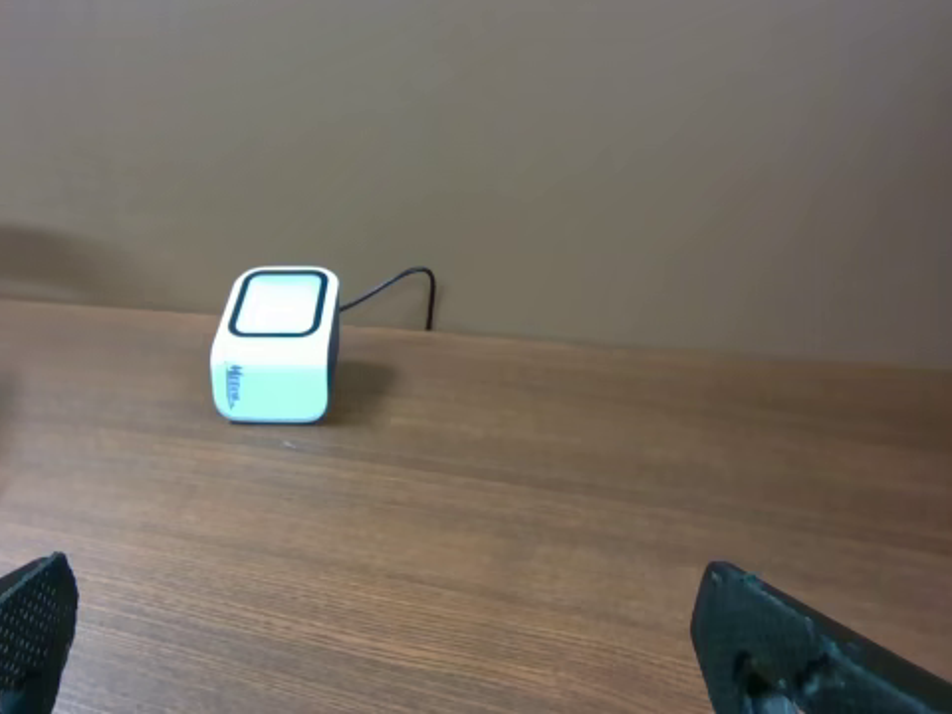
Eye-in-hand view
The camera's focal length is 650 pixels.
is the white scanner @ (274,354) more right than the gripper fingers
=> No.
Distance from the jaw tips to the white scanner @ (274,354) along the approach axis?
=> 14.2 inches.
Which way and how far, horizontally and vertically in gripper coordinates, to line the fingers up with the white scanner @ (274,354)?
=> 3.3 inches to the left, then 5.0 inches down.
